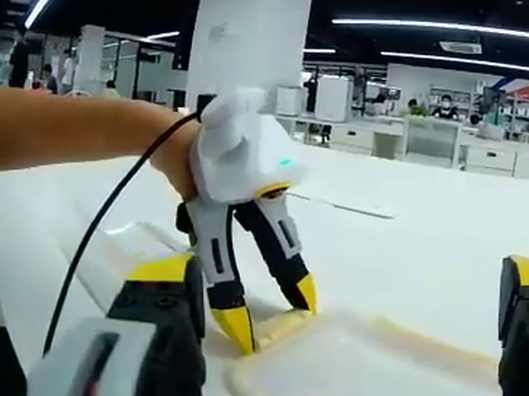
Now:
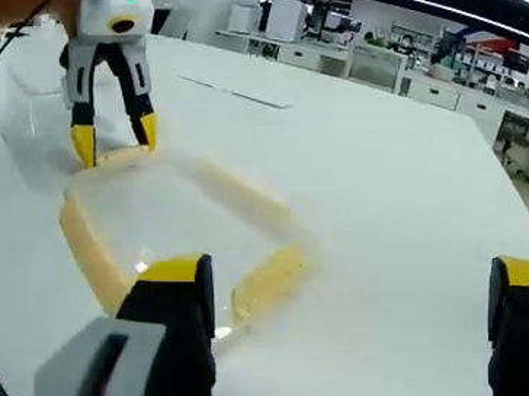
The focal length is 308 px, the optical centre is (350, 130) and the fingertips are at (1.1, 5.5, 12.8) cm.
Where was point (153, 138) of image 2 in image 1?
[313, 302]
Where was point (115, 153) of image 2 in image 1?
[273, 326]
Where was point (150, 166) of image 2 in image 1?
[316, 332]
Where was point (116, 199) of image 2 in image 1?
[306, 387]
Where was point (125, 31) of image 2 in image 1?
[276, 196]
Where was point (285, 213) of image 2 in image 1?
[488, 363]
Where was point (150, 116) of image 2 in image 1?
[306, 279]
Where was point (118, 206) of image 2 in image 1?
out of view
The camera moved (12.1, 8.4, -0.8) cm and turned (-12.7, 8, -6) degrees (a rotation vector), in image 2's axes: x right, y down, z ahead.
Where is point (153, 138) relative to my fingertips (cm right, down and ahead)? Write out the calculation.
Same point in image 1: (313, 302)
Lens distortion: too large to triangulate
Estimated depth ≈ 26.7 cm
Right of the camera ≈ -20.0 cm
Down from the camera ≈ 0.8 cm
From the fingertips = (right, down, depth) - fingertips = (-20.0, 0.8, 26.7) - (1.1, 5.5, 12.8) = (-21.1, -4.7, 13.9) cm
If I closed now, would that point be between the fingertips? no
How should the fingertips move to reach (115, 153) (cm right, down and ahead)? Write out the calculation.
Same point in image 1: (273, 326)
Lens distortion: too large to triangulate
Estimated depth ≈ 23.3 cm
Right of the camera ≈ -22.7 cm
Down from the camera ≈ 2.2 cm
From the fingertips = (right, down, depth) - fingertips = (-22.7, 2.2, 23.3) - (1.1, 5.5, 12.8) = (-23.8, -3.3, 10.5) cm
If I closed now, would that point be between the fingertips? no
